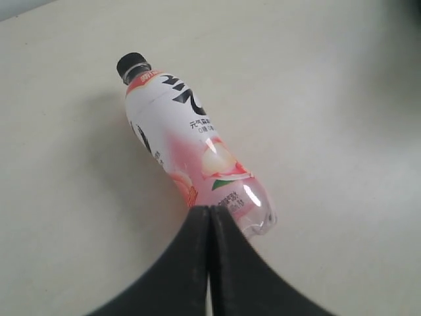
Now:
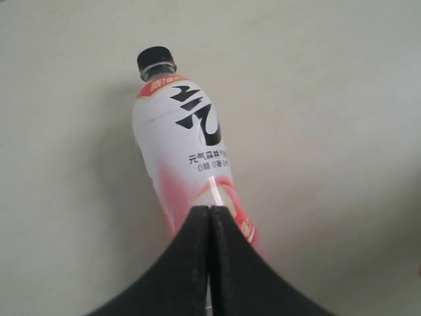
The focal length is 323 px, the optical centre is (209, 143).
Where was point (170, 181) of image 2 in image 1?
[178, 145]
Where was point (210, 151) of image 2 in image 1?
[203, 119]
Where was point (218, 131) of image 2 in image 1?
[202, 107]
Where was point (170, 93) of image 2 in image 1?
[160, 80]
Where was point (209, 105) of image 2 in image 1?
[190, 89]
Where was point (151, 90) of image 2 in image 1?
[143, 81]
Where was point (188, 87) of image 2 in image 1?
[172, 76]
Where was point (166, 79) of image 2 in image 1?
[152, 72]
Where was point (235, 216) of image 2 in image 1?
[235, 162]
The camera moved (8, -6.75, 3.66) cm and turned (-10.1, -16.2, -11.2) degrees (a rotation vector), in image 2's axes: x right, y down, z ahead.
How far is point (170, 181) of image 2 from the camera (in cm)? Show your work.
In image 1: (178, 145)
Lens distortion: small
Without the rotation = (178, 145) rotated by (10.1, 16.2, 11.2) degrees = (276, 90)
Disparity in x = 276 - 170 = 106 px
Pixels from centre = 276 - 209 = 67 px
Depth = (focal length · move right - pixels from centre · move ahead) / disparity = (323 · 8 - 67 · 3.66) / 106 = (2584 - 245.22) / 106 = 2338.78 / 106 = 22.1 cm
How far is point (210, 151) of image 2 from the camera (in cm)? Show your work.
In image 1: (203, 119)
Lens distortion: small
Without the rotation = (203, 119) rotated by (10.1, 16.2, 11.2) degrees = (308, 67)
Disparity in x = 308 - 210 = 98 px
Pixels from centre = 308 - 209 = 99 px
Depth = (focal length · move right - pixels from centre · move ahead) / disparity = (323 · 8 - 99 · 3.66) / 98 = (2584 - 362.34) / 98 = 2221.66 / 98 = 22.7 cm
